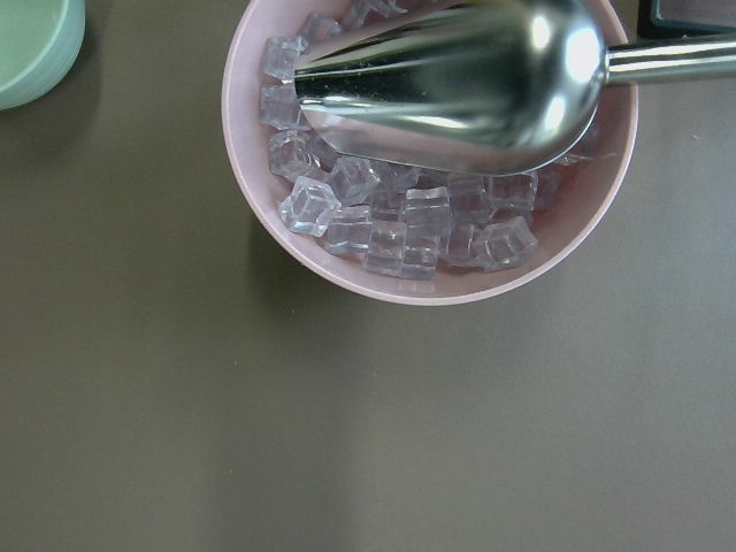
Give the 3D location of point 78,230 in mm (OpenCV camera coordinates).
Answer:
(-193, -29, 352)

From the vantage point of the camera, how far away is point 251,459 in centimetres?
33.8

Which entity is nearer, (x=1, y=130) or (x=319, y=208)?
(x=319, y=208)

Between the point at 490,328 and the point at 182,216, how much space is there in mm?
214

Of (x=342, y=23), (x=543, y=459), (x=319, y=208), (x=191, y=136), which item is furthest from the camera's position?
(x=191, y=136)

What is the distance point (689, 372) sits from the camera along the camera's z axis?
1.101 feet

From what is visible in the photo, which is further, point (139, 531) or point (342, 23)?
point (139, 531)

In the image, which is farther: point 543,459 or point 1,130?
point 1,130

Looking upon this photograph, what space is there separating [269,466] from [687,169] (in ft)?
1.085

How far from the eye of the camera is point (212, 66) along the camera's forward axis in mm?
359

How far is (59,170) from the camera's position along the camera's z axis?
0.356 m

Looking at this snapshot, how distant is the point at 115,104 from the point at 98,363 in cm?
17.4

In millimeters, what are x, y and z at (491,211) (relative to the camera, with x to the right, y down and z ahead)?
(66, -34, 288)

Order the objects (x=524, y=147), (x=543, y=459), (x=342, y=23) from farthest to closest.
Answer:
(x=543, y=459) → (x=342, y=23) → (x=524, y=147)

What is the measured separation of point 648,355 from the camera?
1.106 ft

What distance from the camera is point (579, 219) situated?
0.856 ft

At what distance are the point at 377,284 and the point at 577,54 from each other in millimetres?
141

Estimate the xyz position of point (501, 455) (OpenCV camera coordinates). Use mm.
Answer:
(83, 114, 334)

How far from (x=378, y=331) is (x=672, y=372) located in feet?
0.614

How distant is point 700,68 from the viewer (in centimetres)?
23.4

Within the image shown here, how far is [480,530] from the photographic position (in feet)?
1.086

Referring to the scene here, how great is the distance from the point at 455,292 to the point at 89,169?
26.1cm

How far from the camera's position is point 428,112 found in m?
0.254
